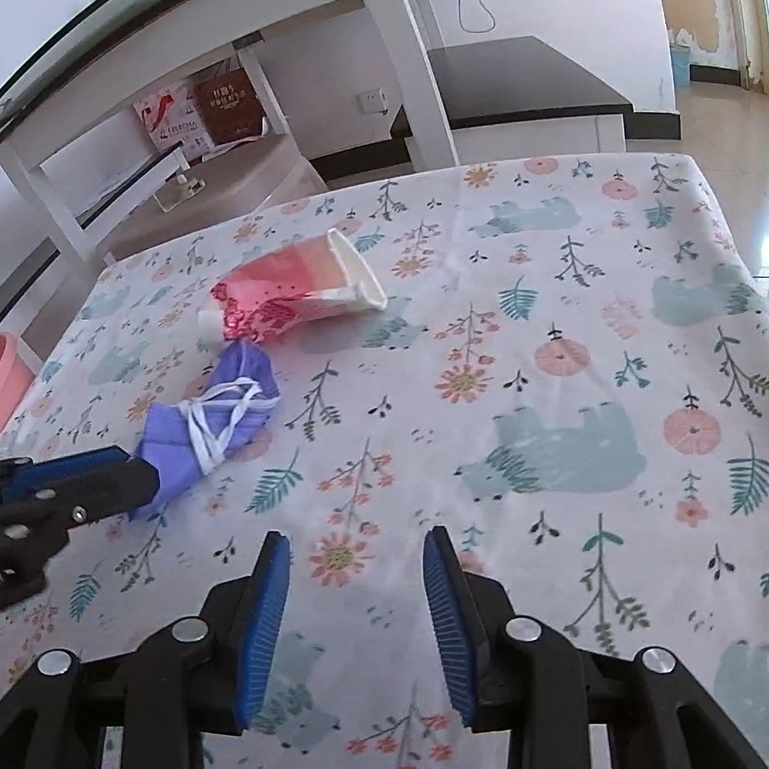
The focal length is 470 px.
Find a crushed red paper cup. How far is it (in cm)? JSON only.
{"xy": [299, 291], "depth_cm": 20.4}
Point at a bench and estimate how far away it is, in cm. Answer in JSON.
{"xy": [527, 87], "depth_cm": 50.7}
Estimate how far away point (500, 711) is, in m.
0.063
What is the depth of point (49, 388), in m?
0.318
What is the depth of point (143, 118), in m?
1.324
